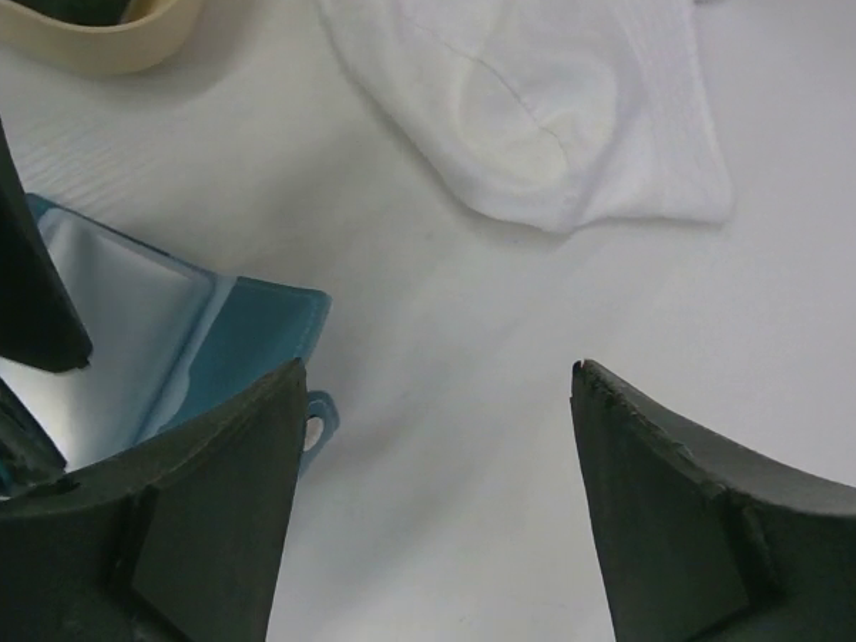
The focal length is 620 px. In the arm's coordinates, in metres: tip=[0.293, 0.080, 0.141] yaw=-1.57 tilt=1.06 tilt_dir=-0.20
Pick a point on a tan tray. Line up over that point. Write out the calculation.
Tan tray: pixel (117, 50)
Where the gripper would land: (337, 378)
Error right in the image: about -0.092 m
Error up in the image: about 0.121 m
Image right, in the arm's axes = (cos(yaw), sin(yaw)) = (cos(-1.57), sin(-1.57)) = (0.001, -1.000)
Image up, in the arm's axes = (-sin(yaw), cos(yaw)) = (1.000, 0.001)
Move = error right * image right + error up * image up = -0.092 * (0.001, -1.000) + 0.121 * (1.000, 0.001) = (0.121, 0.092) m
Goal = tip + move = (0.293, 0.080) + (0.121, 0.092) = (0.414, 0.172) m
Length of the move = sqrt(0.121^2 + 0.092^2) = 0.152 m
Lined up before moving (within 0.02 m)? 0.152 >= 0.02, so no
